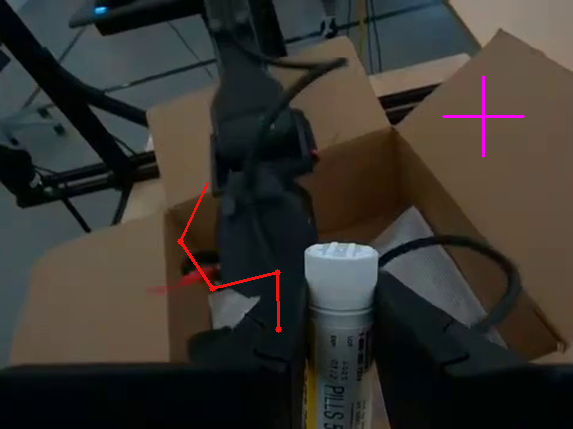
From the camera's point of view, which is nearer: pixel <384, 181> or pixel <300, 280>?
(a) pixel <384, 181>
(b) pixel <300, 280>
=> b
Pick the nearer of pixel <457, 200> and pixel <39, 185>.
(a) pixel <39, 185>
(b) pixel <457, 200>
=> b
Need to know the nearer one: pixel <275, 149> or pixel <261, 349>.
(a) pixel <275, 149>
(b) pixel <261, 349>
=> b
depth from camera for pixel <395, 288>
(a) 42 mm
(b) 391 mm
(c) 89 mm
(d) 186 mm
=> c
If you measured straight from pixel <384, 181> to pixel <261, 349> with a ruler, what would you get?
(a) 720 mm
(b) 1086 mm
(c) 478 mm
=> c
